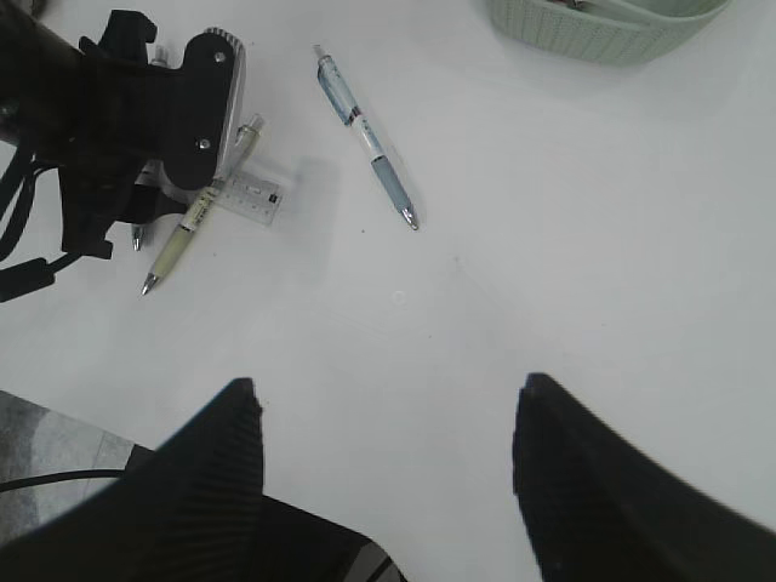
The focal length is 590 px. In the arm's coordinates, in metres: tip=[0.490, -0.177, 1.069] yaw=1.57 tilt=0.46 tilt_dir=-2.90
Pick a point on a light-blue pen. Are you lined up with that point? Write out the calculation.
Light-blue pen: pixel (335, 87)
Where the gripper would land: (426, 314)
Error right in the image ≈ -0.064 m
Error up in the image ≈ 0.159 m
Image right, in the arm's axes = (cos(yaw), sin(yaw)) = (cos(1.57), sin(1.57)) = (0.001, 1.000)
Image up, in the arm's axes = (-sin(yaw), cos(yaw)) = (-1.000, 0.001)
Move = error right × image right + error up × image up = -0.064 × (0.001, 1.000) + 0.159 × (-1.000, 0.001) = (-0.159, -0.064) m
Target = tip + move = (0.490, -0.177) + (-0.159, -0.064) = (0.331, -0.241) m
Distance to move = √((-0.159)² + (-0.064)²) = 0.171 m
Lined up (within 0.02 m)? 0.171 ≥ 0.02, so no
